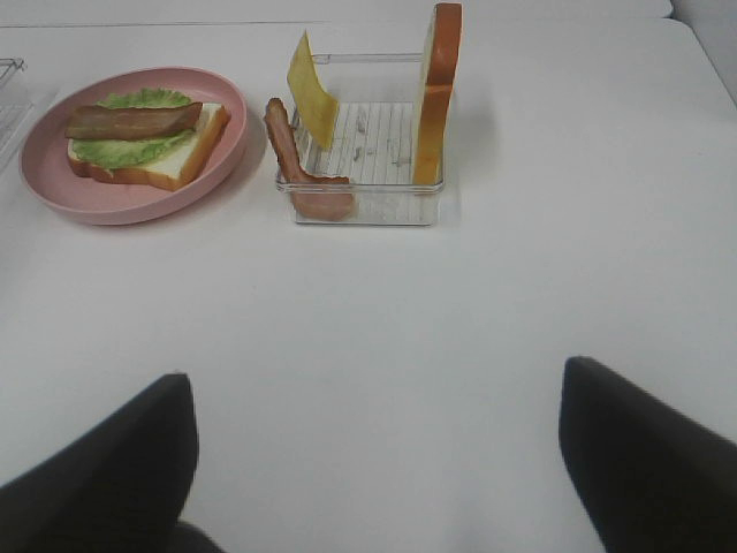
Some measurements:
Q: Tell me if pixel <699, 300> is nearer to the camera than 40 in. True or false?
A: true
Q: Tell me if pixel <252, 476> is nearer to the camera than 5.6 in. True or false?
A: false
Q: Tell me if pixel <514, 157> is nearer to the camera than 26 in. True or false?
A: true
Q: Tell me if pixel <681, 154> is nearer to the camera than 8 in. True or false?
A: false
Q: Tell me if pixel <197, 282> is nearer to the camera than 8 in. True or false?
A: false
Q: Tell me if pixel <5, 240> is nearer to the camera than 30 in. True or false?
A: true
